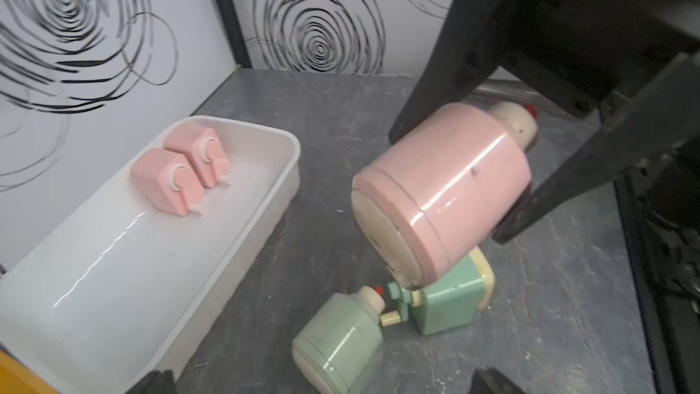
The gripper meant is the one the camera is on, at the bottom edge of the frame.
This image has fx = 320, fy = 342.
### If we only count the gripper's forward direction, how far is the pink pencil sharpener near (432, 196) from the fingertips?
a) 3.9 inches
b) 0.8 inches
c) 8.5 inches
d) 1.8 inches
d)

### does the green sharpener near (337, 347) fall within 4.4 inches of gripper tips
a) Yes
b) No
b)

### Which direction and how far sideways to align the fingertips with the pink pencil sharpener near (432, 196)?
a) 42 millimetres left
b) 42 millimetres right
b)

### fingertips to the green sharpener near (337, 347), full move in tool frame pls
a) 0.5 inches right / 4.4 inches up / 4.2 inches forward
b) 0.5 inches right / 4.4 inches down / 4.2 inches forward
b)

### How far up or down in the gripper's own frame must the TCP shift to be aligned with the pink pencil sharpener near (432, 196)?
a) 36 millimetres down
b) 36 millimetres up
b)

